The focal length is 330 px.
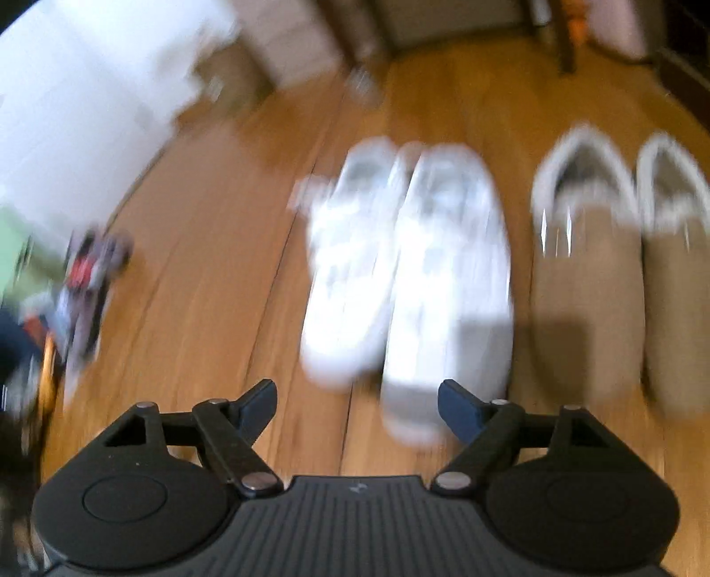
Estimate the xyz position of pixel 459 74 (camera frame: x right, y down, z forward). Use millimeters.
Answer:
(205, -458, 514)

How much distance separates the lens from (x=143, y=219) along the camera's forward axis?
75.8cm

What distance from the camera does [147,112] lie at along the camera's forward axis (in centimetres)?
123.3

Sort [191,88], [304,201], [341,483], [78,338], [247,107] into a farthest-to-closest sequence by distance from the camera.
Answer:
1. [191,88]
2. [247,107]
3. [78,338]
4. [304,201]
5. [341,483]

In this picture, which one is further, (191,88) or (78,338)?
(191,88)

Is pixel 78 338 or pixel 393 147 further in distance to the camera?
pixel 78 338

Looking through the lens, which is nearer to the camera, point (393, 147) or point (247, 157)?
point (393, 147)

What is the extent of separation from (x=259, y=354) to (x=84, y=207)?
142.3 cm

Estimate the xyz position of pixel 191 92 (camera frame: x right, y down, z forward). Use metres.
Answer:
(-0.816, -1.056, 1.232)

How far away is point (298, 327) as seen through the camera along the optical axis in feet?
1.113

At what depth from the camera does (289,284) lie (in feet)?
1.238

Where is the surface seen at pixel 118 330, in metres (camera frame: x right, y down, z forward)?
(-0.452, 0.047, 0.510)

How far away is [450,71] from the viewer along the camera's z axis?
0.534 m

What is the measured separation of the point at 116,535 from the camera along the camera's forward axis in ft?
0.105

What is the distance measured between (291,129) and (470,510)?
2.387 ft

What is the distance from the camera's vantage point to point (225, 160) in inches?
27.18

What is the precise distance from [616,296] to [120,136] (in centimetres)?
182.6

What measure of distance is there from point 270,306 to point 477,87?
50.6 centimetres

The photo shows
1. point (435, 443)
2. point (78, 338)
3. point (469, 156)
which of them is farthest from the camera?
point (78, 338)

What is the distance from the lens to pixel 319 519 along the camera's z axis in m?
0.045

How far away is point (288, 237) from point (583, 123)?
0.452m

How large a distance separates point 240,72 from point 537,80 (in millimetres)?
891

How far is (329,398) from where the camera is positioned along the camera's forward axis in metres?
0.285
